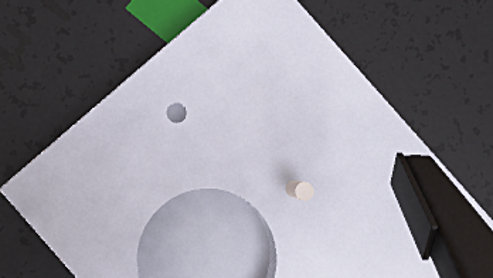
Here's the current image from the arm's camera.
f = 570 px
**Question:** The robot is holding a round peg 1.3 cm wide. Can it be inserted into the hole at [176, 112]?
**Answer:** No.

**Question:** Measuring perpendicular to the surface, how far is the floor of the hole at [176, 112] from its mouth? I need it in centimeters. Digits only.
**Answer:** 0.4

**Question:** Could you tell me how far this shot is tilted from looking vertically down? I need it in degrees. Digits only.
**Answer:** 10

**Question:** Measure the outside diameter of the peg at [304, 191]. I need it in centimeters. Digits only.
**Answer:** 0.6

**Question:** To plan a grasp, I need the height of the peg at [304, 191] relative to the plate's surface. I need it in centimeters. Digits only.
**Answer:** 1.3

